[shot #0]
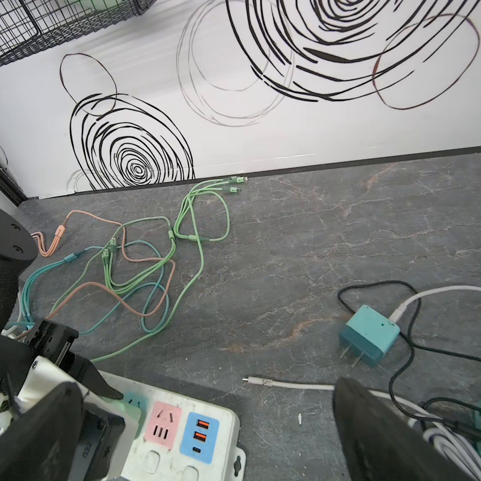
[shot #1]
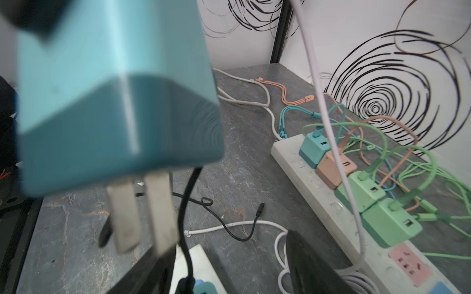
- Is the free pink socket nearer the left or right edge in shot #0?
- left
